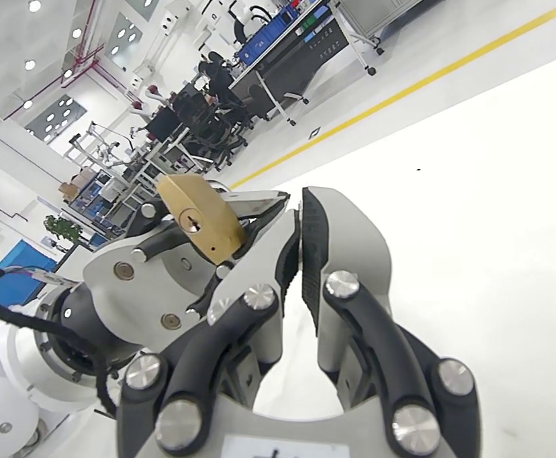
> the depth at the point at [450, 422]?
About 6.8 centimeters from the camera.
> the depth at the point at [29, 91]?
About 551.7 centimeters from the camera.
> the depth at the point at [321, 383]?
About 29.0 centimeters from the camera.
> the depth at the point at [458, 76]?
About 166.8 centimeters from the camera.
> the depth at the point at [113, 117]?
About 635.7 centimeters from the camera.
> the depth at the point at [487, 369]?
About 19.9 centimeters from the camera.
